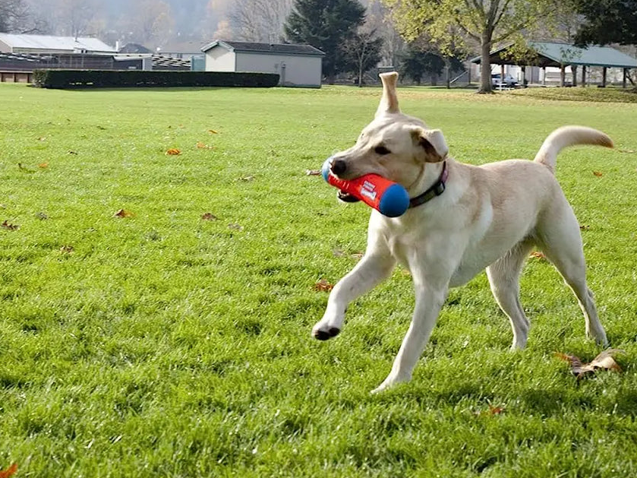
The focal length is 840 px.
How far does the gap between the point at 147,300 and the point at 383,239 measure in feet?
6.26

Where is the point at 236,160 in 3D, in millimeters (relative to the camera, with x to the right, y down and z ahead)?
(-1351, -1288, 13720)

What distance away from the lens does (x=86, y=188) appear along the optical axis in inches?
403

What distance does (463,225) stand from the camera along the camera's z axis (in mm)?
4695

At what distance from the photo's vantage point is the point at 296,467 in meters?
3.52

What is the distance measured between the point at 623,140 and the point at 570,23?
43575 mm

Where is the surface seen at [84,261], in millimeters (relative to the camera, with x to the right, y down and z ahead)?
(-1891, 184, 6720)

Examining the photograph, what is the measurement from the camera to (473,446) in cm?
382

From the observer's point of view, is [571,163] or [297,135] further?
[297,135]

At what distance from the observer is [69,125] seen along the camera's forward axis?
20137 mm

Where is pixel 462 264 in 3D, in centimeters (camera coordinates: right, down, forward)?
(82, 15, 483)

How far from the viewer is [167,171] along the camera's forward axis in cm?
1201

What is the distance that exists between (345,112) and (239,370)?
2902 centimetres

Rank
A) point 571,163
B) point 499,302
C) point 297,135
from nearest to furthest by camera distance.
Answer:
point 499,302, point 571,163, point 297,135

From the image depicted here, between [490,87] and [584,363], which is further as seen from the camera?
[490,87]

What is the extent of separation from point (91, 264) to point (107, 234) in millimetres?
1149

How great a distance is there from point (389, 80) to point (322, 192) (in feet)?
18.5

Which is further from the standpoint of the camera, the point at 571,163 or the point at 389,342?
the point at 571,163

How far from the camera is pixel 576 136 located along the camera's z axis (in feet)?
19.4

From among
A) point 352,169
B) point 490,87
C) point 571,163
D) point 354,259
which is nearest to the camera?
point 352,169

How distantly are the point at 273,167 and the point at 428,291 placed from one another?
28.6ft

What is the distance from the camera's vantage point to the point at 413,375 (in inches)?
184

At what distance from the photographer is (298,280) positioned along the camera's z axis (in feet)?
21.5
